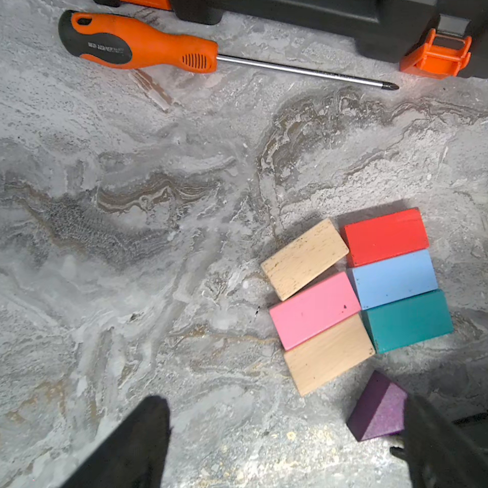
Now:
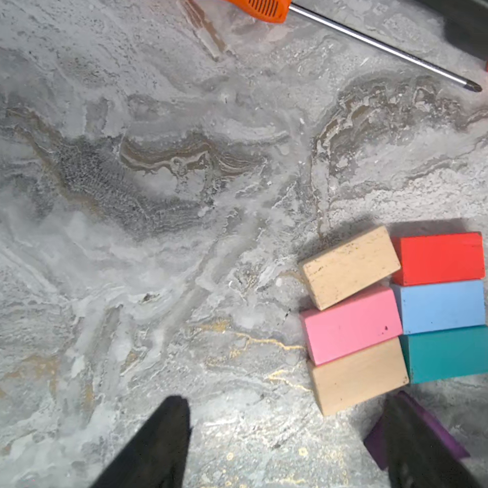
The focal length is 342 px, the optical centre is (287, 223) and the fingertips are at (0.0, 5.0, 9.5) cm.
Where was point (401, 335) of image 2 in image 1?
[360, 311]
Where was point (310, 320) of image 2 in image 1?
[274, 311]
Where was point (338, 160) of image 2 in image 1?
[282, 171]
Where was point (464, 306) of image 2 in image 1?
[415, 275]
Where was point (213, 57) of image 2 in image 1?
[163, 110]
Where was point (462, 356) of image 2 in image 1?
[422, 321]
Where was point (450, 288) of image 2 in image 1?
[398, 262]
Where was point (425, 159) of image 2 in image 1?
[359, 155]
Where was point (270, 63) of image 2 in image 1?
[211, 104]
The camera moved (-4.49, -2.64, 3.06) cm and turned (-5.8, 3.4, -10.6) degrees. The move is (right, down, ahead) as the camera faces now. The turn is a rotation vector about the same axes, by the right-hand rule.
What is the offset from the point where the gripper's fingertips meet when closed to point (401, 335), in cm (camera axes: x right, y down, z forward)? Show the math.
In image 1: (360, 311)
Lens distortion: small
Without the rotation = (360, 311) rotated by (5.8, -3.4, 10.6) degrees = (324, 284)
Disparity in x = 324 - 401 = -77 px
Pixels from centre = 324 - 287 = 37 px
Depth = (focal length · move right - pixels from centre · move ahead) / disparity = (342 · (-4.49) - 37 · 3.06) / (-77) = (-1535.58 - 113.22) / (-77) = -1648.8 / (-77) = 21.4 cm
Right of the camera ≈ 7.1 cm
Down from the camera ≈ 6.6 cm
From the fingertips = (right, down, depth) - fingertips = (7.1, 6.6, 21.4) - (0.0, 5.0, 9.5) = (7.1, 1.6, 11.9) cm
Between the fingers? no
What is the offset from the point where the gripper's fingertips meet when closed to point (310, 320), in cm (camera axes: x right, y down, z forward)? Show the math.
In image 1: (274, 311)
Lens distortion: small
Without the rotation = (274, 311) rotated by (5.8, -3.4, 10.6) degrees = (242, 270)
Disparity in x = 242 - 310 = -68 px
Pixels from centre = 242 - 287 = -45 px
Depth = (focal length · move right - pixels from centre · move ahead) / disparity = (342 · (-4.49) - (-45) · 3.06) / (-68) = (-1535.58 - (-137.7)) / (-68) = -1397.88 / (-68) = 20.6 cm
Right of the camera ≈ 1.3 cm
Down from the camera ≈ 5.5 cm
From the fingertips = (right, down, depth) - fingertips = (1.3, 5.5, 20.6) - (0.0, 5.0, 9.5) = (1.3, 0.5, 11.1) cm
Between the fingers? no
